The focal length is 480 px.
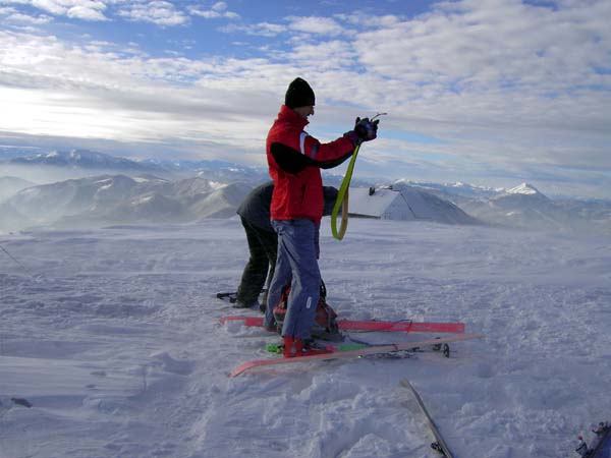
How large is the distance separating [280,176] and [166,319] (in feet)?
7.54

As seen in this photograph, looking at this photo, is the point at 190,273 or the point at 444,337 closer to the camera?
the point at 444,337

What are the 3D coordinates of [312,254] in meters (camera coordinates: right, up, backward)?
(0.05, -0.22, -3.94)

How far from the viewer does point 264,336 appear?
4703 millimetres

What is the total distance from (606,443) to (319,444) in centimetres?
164

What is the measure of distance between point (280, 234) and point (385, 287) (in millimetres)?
3156

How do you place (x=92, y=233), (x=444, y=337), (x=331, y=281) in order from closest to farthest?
(x=444, y=337) → (x=331, y=281) → (x=92, y=233)

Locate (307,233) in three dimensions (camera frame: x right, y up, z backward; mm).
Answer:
(13, -38, -3914)

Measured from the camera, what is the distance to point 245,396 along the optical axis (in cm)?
322

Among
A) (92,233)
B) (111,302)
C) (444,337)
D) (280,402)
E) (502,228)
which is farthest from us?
(502,228)

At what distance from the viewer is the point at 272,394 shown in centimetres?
329

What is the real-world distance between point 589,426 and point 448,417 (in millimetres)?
851

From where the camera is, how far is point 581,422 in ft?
9.75

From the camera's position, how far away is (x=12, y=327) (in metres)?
4.43

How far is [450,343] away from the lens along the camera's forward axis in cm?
445

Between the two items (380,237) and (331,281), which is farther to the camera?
(380,237)

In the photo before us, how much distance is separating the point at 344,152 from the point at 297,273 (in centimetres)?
107

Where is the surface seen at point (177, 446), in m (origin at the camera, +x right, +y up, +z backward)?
(-0.69, -1.17, -2.55)

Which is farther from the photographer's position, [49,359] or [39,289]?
[39,289]

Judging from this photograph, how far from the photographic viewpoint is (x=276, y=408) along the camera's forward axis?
3020mm

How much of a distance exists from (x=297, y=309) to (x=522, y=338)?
232 centimetres

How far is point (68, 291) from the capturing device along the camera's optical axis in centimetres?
592

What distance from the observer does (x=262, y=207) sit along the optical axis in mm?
5359
